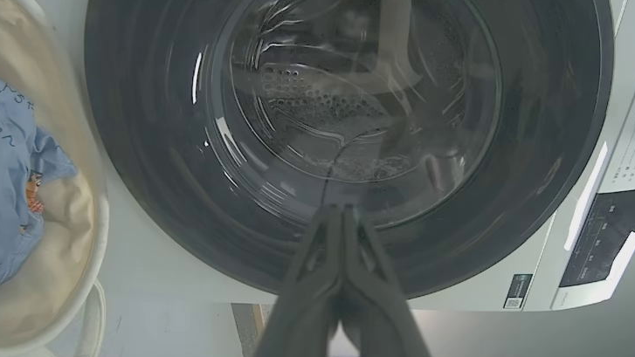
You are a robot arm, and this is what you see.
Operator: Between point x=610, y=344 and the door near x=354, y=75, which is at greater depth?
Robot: I think point x=610, y=344.
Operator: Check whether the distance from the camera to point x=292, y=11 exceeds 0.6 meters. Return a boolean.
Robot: false
